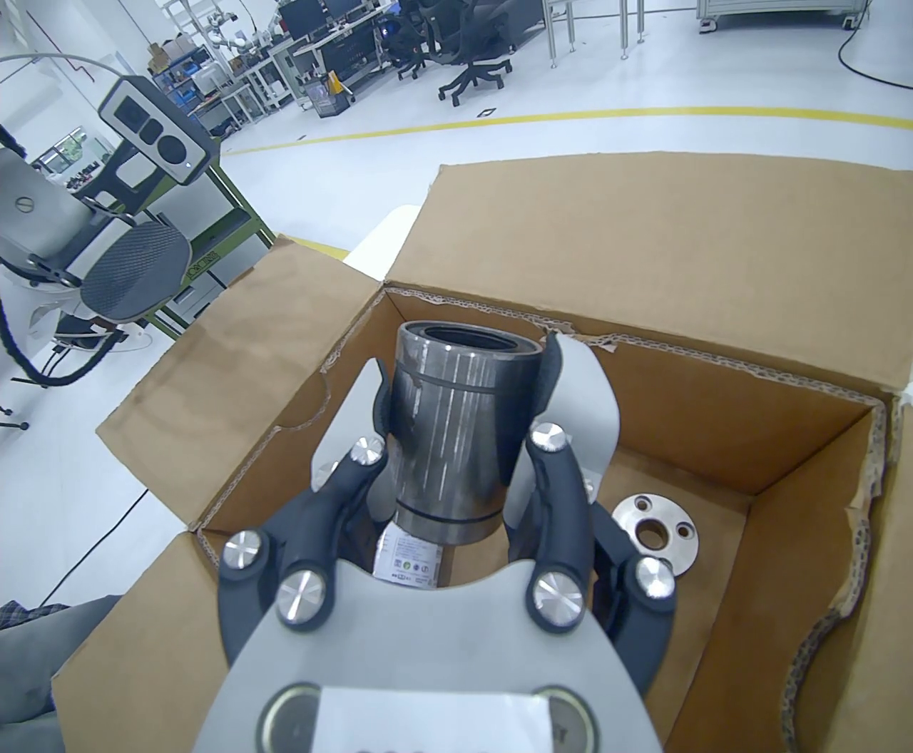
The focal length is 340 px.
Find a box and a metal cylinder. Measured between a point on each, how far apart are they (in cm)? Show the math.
Box: at (743, 312), depth ~ 15.1 cm
Metal cylinder: at (461, 403), depth ~ 9.6 cm
Offset across the image ~ 14.5 cm
Depth offset = 15.1 - 9.6 = 5.5 cm
Distance = sqrt(offset across the image**2 + depth offset**2) = sqrt(14.5**2 + 5.5**2) = 15.5 cm
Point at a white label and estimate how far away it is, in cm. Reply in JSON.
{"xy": [359, 720], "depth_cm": 4.5}
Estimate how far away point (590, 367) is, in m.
0.092
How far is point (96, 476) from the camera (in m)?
1.578
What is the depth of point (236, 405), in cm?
25.8
